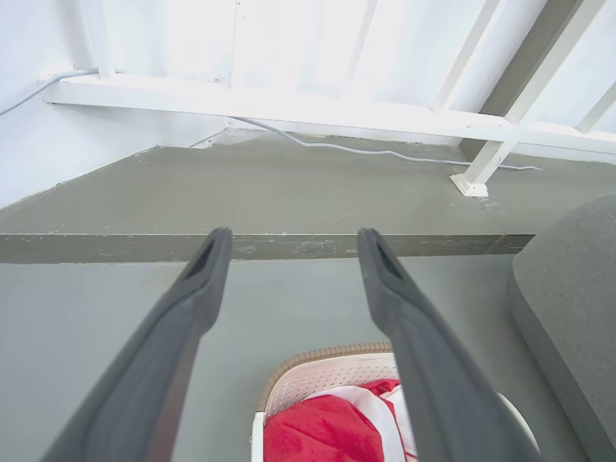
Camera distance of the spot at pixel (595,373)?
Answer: Looks like 443 mm.
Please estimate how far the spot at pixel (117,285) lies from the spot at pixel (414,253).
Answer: They're about 580 mm apart.
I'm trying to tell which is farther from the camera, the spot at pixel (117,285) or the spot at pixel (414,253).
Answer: That's the spot at pixel (414,253).
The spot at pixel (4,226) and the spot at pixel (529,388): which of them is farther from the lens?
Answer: The spot at pixel (529,388) is further away.
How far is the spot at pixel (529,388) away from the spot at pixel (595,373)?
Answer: 132 mm
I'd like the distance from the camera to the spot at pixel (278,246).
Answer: The camera is 583 mm from the spot at pixel (278,246).
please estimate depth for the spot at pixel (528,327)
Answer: Somewhere near 564 mm.
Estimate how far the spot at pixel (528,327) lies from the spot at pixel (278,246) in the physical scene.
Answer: Best guess: 457 mm.
